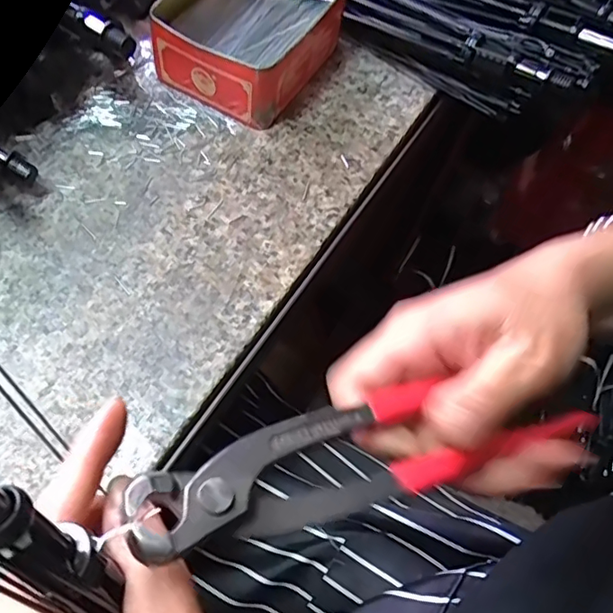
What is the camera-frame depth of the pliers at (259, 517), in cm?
19.3
